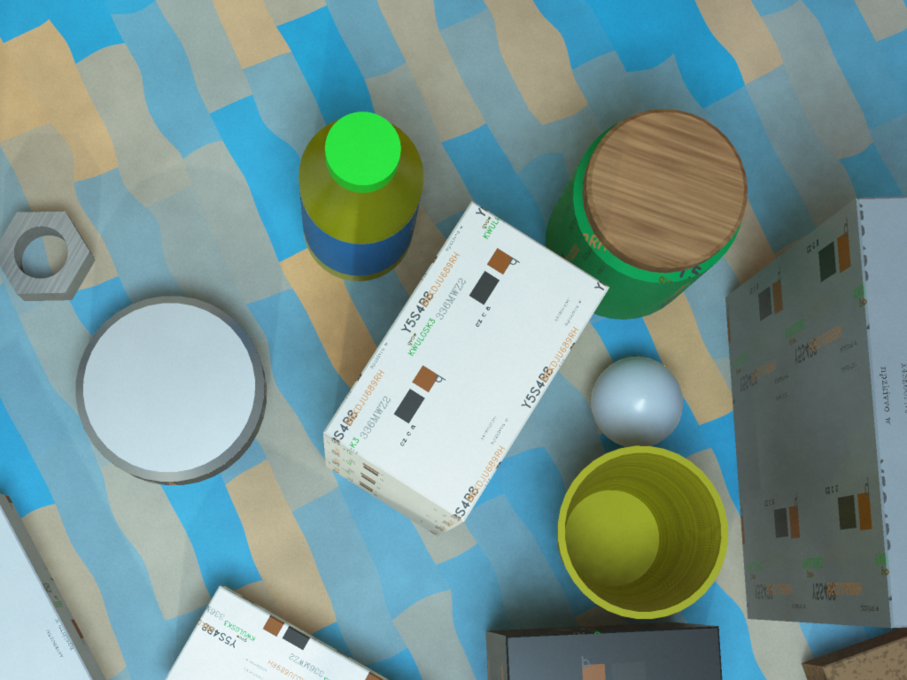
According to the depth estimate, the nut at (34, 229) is 79.1 cm from the camera.
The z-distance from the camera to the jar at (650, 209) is 70.2 cm.
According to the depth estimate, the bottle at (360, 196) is 69.0 cm from the camera.
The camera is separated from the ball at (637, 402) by 77.2 cm.
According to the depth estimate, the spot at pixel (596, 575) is 79.7 cm from the camera.
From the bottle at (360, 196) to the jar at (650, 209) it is 12.0 cm.
